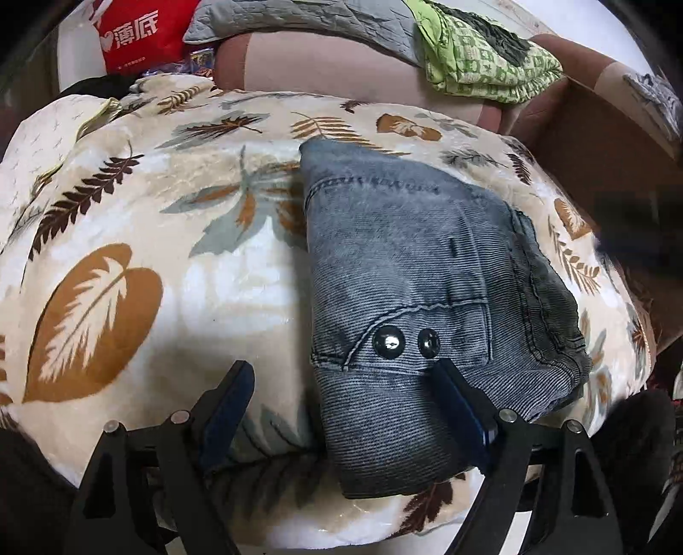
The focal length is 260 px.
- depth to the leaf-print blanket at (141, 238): 6.1 inches.
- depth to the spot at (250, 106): 13.4 inches.
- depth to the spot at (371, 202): 6.4 inches.
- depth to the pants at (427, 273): 5.6 inches.
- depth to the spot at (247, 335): 5.3 inches.
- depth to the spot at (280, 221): 7.4 inches.
